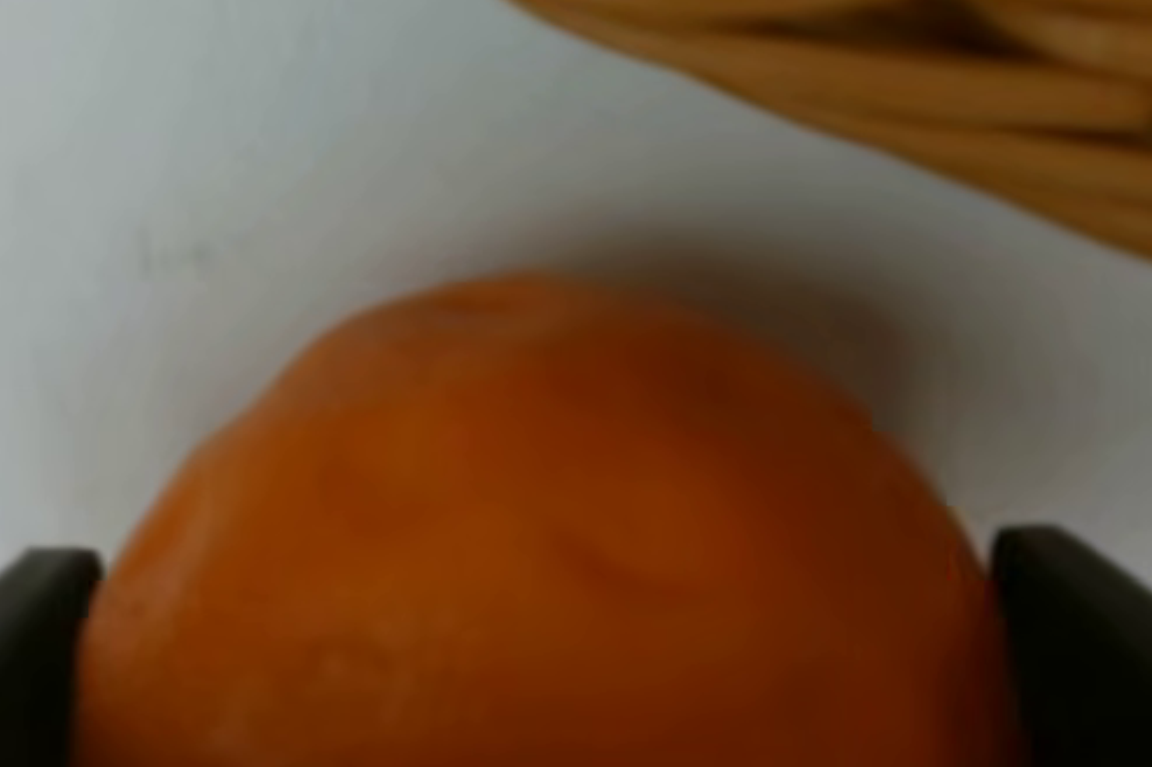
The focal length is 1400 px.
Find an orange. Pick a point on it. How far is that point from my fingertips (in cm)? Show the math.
Where the fingertips would meet: at (551, 614), depth ~ 12.0 cm
Orange: at (542, 542), depth ~ 8.7 cm
Ahead = object depth - fingertip depth = 8.7 - 12.0 = -3.3 cm
Right of the fingertips ~ -0.2 cm
Down from the fingertips ~ -1.3 cm
Total distance = sqrt(ahead**2 + right**2 + down**2) = sqrt((-3.3)**2 + (-0.2)**2 + (-1.3)**2) = 3.6 cm
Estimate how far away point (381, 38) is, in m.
0.130
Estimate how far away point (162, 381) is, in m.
0.135
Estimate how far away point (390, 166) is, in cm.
13.2
